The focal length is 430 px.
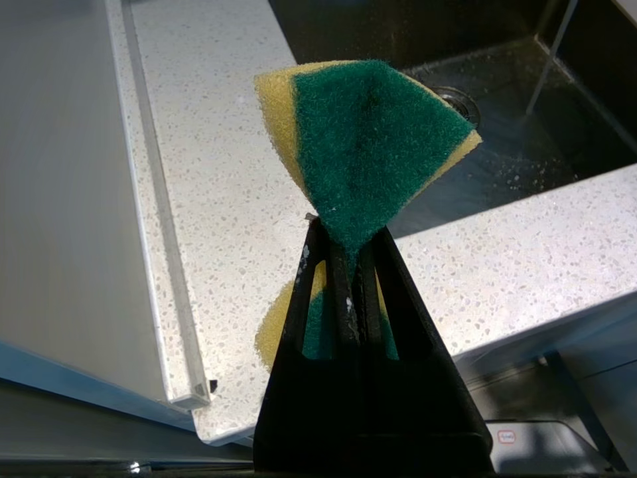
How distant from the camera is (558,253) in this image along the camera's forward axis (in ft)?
1.093

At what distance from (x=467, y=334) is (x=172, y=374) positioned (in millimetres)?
202

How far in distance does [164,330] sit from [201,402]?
5.4 cm

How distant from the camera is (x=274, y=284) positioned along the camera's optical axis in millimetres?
332

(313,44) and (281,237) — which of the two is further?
(313,44)

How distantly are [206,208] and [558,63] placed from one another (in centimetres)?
61.1

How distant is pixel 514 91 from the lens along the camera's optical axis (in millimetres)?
668

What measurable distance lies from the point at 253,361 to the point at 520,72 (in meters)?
0.639

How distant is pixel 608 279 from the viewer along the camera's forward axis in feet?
1.059

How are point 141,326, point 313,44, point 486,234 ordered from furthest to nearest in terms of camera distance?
point 313,44 → point 486,234 → point 141,326

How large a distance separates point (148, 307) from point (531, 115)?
0.601 meters

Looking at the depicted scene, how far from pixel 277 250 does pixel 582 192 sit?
0.840 ft

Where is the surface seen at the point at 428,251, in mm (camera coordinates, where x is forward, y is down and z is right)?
(339, 9, 86)

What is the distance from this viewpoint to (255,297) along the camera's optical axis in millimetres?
328

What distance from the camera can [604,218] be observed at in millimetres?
346

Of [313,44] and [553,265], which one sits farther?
[313,44]

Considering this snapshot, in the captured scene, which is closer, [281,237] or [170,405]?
[170,405]

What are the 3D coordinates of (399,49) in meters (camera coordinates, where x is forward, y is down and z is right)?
(0.682, -0.299, 0.128)

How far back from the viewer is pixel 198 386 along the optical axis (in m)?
0.278

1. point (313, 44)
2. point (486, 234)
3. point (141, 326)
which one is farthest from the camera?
point (313, 44)

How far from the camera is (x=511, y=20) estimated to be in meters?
0.695

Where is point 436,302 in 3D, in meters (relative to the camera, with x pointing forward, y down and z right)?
(0.320, 0.047, 0.087)

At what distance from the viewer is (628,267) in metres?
0.326
